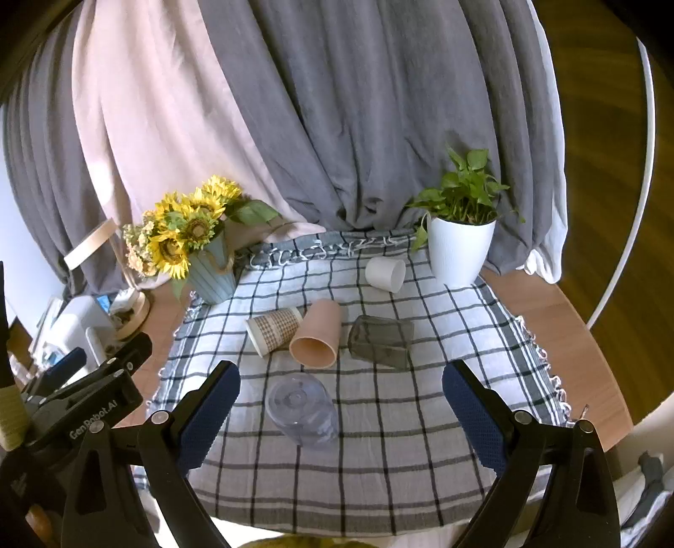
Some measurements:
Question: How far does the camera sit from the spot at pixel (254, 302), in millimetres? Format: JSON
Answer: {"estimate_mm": 556}

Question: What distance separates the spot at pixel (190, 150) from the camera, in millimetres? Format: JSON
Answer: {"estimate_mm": 481}

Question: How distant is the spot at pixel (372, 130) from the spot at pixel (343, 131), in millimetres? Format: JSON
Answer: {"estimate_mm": 79}

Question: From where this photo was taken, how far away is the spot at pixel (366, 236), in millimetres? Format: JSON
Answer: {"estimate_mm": 639}

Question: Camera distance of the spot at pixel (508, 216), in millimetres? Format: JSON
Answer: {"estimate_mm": 457}

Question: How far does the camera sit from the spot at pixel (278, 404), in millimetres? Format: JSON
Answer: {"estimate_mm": 248}

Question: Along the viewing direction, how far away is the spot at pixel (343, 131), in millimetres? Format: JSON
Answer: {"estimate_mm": 478}

